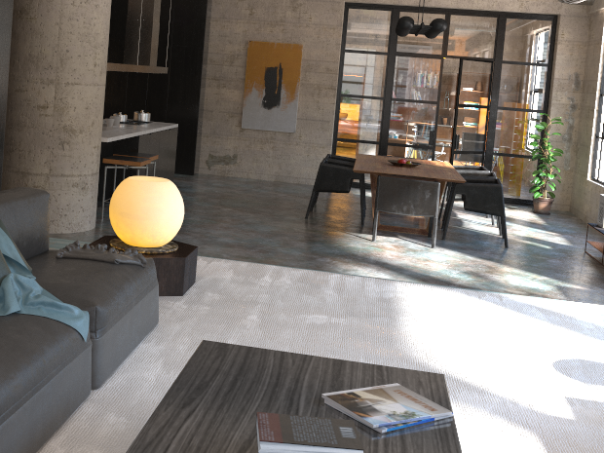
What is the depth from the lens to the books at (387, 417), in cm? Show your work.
Edge pixels: (325, 403), (452, 415)
True size parallel to the image plane ≈ 40.6 cm
Apparent size = sqrt((452 - 325)^2 + (415 - 403)^2) = 128 px
Focal length ≈ 860 px
Depth = focal length * true size / apparent size = 860 * 40.6 / 128 = 272.8 cm
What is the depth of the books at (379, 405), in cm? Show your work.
Edge pixels: (322, 394), (452, 417)
True size parallel to the image plane ≈ 41.8 cm
Apparent size = sqrt((452 - 322)^2 + (417 - 394)^2) = 132 px
Depth = focal length * true size / apparent size = 860 * 41.8 / 132 = 272.3 cm
